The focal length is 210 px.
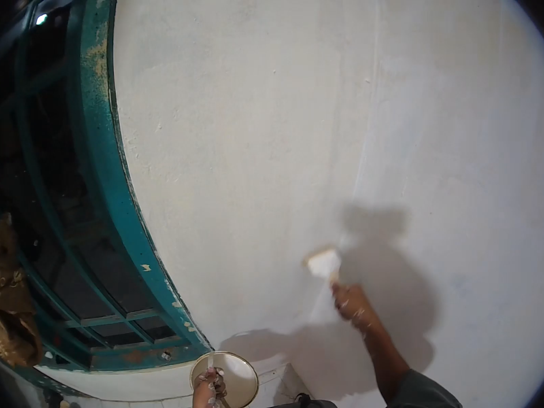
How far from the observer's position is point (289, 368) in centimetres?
118.3

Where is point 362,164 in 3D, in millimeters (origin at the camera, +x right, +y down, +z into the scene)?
(184, -81, 392)

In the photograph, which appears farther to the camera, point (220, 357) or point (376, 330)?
point (220, 357)

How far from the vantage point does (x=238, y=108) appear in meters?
0.244

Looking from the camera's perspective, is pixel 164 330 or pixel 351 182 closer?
pixel 351 182

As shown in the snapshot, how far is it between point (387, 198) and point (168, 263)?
41.2cm

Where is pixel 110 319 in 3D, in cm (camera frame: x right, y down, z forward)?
(-48.2, 34.0, 40.9)

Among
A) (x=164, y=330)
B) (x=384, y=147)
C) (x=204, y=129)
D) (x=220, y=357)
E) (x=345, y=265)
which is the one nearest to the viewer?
(x=204, y=129)

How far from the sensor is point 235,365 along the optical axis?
1.798 ft

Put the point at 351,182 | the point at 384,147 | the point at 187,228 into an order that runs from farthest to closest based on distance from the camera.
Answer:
the point at 351,182 > the point at 384,147 > the point at 187,228

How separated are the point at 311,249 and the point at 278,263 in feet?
0.266

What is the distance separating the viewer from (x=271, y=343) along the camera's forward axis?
0.748 meters

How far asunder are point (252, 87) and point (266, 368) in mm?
1460

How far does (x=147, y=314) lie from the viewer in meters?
0.464

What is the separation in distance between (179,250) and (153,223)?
70mm

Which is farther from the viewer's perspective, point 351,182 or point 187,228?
point 351,182

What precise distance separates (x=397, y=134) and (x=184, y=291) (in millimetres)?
494

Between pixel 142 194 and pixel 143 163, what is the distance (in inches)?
1.71

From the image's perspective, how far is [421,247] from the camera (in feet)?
1.003

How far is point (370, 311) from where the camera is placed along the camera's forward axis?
0.323 metres

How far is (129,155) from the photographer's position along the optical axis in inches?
8.08

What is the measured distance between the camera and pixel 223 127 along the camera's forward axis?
0.249 meters

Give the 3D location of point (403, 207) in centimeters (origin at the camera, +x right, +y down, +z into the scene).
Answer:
(23.9, 0.6, 32.7)
